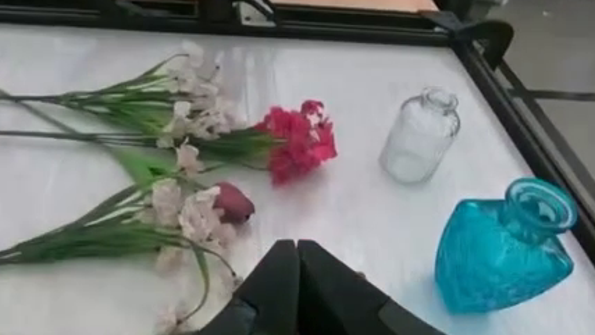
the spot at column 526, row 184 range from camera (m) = 0.33
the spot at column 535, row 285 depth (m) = 0.33
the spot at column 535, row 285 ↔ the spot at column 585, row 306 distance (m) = 0.13
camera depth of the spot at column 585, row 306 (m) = 0.42
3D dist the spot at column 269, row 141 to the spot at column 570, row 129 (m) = 2.04
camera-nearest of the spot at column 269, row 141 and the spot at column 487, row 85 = spot at column 269, row 141
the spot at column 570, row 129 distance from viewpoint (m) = 2.09
